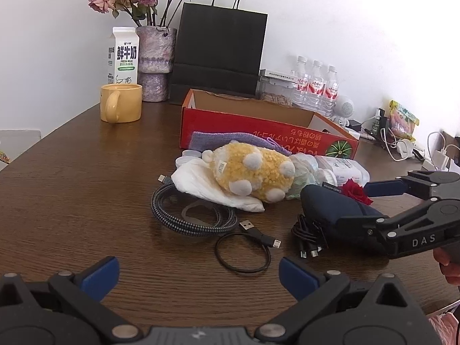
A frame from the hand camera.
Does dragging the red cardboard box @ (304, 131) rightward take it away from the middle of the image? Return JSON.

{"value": "yes"}

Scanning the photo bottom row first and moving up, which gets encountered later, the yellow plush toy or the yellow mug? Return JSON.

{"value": "the yellow mug"}

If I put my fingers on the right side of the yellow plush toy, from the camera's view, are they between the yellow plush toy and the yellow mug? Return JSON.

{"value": "no"}

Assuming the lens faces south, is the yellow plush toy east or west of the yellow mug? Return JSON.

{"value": "west"}

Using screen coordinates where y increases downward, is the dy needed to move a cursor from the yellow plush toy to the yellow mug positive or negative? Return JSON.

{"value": "negative"}

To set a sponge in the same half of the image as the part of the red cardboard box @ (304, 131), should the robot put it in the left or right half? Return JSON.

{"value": "right"}

